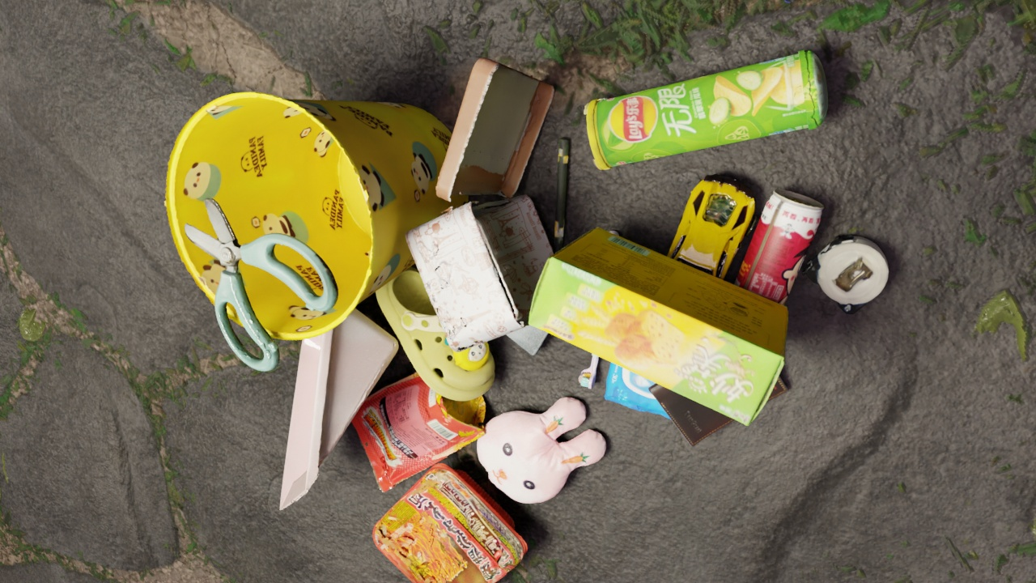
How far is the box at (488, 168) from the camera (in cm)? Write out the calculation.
Opposite edges: (484, 58), (467, 348)
Physical size parallel to the image plane ≈ 29.2 cm
Size in pixels = sqrt((484 - 467)^2 + (348 - 58)^2) = 290 px
Focal length ≈ 740 px
Distance = focal length * physical size / size in pixels = 740 * 29.2 / 290 = 74.5 cm
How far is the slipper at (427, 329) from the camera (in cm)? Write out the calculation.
Opposite edges: (382, 286), (486, 392)
Physical size parallel to the image plane ≈ 17.7 cm
Size in pixels = sqrt((486 - 382)^2 + (392 - 286)^2) = 148 px
Distance = focal length * physical size / size in pixels = 740 * 17.7 / 148 = 88.5 cm
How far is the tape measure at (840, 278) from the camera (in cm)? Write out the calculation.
Opposite edges: (826, 245), (877, 296)
Physical size parallel to the image plane ≈ 7.1 cm
Size in pixels = sqrt((877 - 826)^2 + (296 - 245)^2) = 72 px
Distance = focal length * physical size / size in pixels = 740 * 7.1 / 72 = 73.0 cm
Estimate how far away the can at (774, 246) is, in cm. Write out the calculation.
Opposite edges: (801, 194), (761, 295)
Physical size parallel to the image plane ≈ 10.9 cm
Size in pixels = sqrt((801 - 761)^2 + (295 - 194)^2) = 109 px
Distance = focal length * physical size / size in pixels = 740 * 10.9 / 109 = 74.0 cm
